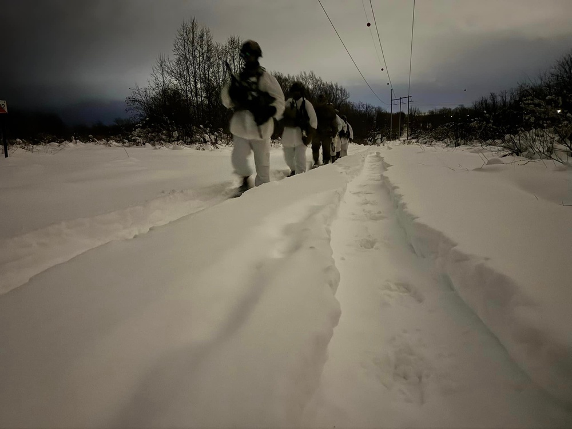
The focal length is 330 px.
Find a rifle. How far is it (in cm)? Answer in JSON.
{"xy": [238, 83], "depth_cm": 364.7}
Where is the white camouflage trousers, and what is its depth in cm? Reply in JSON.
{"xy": [258, 158], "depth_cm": 391.4}
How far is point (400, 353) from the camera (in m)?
1.47
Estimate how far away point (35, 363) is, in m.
1.28
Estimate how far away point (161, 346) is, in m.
1.34
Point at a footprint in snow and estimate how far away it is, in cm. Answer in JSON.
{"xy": [400, 291], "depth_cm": 180.0}
